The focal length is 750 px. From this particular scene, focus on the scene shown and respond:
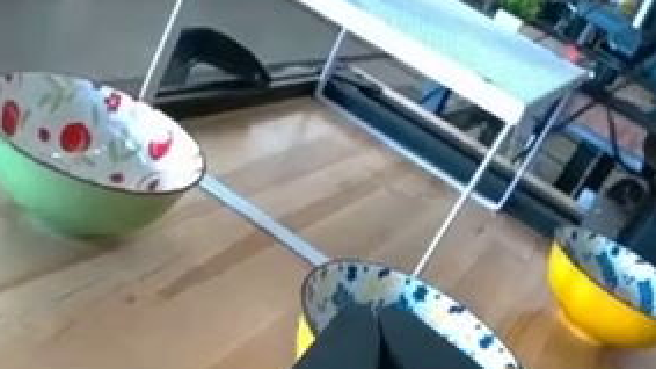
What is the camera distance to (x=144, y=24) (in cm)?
356.1

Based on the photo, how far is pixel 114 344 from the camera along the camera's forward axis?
33.8cm

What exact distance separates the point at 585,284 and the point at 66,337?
36.4cm

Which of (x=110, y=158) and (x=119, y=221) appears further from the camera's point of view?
(x=110, y=158)

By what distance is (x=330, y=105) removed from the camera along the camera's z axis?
0.802 meters

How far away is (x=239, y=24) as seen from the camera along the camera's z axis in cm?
325.8

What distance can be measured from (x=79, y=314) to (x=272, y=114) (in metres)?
0.379

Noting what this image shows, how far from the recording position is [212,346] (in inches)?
14.45

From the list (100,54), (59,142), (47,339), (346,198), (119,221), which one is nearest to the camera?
(47,339)

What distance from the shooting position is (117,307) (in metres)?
0.362

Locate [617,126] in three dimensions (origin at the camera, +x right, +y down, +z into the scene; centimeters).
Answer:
(67.6, -13.4, 177.1)

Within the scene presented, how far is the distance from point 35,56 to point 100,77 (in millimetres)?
238

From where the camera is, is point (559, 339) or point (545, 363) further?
point (559, 339)

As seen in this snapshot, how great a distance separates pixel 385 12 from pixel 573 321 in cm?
27.4

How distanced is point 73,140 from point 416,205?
321mm

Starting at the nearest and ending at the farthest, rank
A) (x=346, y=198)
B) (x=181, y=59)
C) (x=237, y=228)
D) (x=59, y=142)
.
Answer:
(x=59, y=142), (x=237, y=228), (x=346, y=198), (x=181, y=59)

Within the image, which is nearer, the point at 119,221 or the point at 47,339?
the point at 47,339

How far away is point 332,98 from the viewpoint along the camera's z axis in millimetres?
823

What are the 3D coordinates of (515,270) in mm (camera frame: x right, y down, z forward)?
(157, 72, 632)

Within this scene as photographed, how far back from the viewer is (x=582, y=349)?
1.827 ft

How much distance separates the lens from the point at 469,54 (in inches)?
18.35

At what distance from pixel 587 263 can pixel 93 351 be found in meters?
0.430

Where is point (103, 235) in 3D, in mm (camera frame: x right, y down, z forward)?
(-116, 26, 384)
